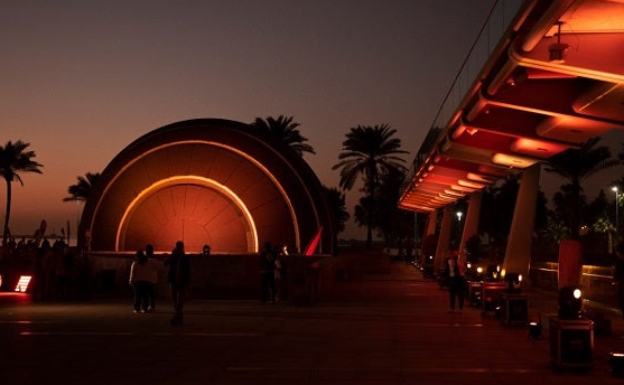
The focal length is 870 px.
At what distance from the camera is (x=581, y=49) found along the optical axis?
12.8 metres

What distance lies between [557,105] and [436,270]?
31615 mm

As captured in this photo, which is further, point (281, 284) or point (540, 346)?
point (281, 284)

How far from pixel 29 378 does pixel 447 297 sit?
66.2 feet

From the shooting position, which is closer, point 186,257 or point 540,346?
point 540,346

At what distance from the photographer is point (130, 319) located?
20.4 m

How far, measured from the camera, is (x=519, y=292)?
759 inches

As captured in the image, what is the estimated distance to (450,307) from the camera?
2343 cm

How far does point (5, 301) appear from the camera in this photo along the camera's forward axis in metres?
25.4

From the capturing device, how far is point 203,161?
139ft

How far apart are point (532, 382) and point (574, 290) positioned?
74.5 inches

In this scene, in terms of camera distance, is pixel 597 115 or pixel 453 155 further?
pixel 453 155

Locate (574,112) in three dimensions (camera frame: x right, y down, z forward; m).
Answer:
(4.86, -1.49, 16.16)

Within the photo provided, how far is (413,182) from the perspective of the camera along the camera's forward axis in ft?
135

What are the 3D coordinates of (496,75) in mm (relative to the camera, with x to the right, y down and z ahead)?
(3295, -2087, 15529)

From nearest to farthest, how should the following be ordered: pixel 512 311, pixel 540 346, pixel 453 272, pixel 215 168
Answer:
pixel 540 346 → pixel 512 311 → pixel 453 272 → pixel 215 168

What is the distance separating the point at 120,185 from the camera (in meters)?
42.4

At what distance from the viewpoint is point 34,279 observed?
2707 cm

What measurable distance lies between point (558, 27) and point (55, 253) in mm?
18697

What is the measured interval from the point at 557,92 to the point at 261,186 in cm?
2712

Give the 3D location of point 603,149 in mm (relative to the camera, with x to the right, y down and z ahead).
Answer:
(18571, -2751, 55617)

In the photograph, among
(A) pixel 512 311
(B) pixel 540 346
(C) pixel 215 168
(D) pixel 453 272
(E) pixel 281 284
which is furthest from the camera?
(C) pixel 215 168

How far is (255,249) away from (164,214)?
486 centimetres
